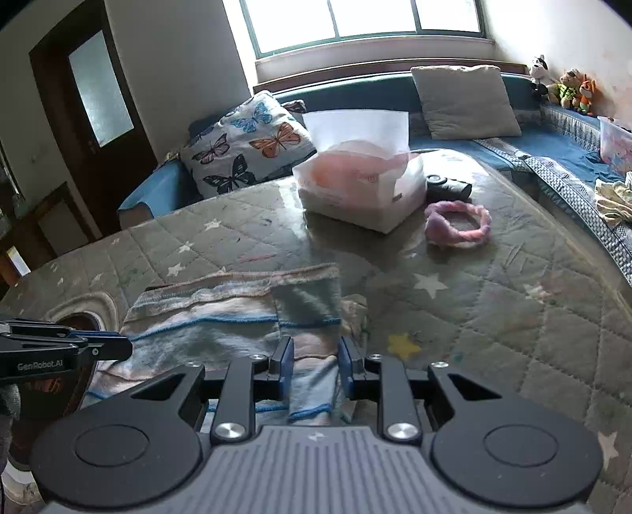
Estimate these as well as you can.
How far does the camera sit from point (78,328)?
Close to 284 millimeters.

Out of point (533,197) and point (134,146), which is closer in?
point (533,197)

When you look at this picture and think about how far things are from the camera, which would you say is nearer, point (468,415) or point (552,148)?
The closer one is point (468,415).

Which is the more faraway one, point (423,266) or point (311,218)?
Point (311,218) is the farther one.

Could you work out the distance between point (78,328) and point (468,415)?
It's about 415 millimeters.

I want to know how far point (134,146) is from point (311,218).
approx 2230 millimeters

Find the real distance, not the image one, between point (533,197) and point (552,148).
About 420 millimeters, straight-line.

